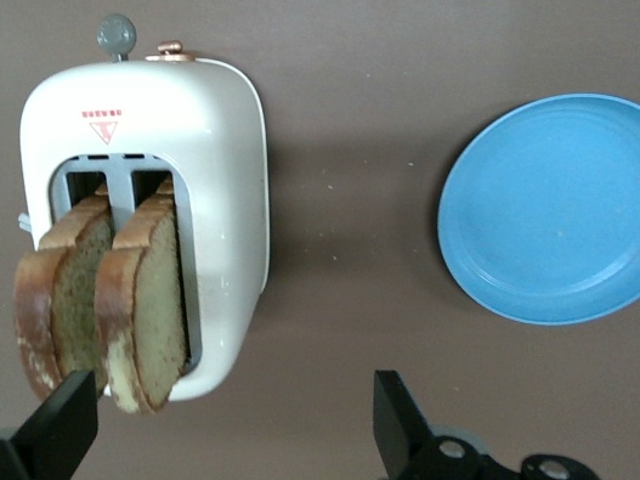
To get the toaster farther from the gripper, should someone slide it left or right in the camera image?
Answer:
left
Which direction, left or right, would you tug the toaster to get it farther from the middle of the image?
Answer:
left
Which way, right or left, should the robot turn its wrist to bring the blue plate at (544, 215) to the middle of the picture?
Answer:
right
